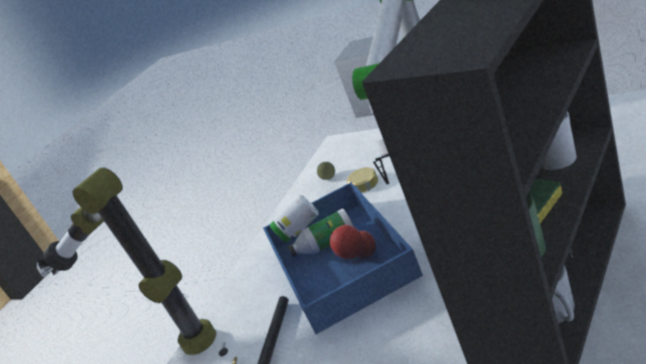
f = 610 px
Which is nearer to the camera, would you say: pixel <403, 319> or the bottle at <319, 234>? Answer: Pixel <403, 319>.
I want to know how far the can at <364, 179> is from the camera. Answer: 5.5 ft.
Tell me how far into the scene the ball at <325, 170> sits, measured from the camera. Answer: 5.9 ft.
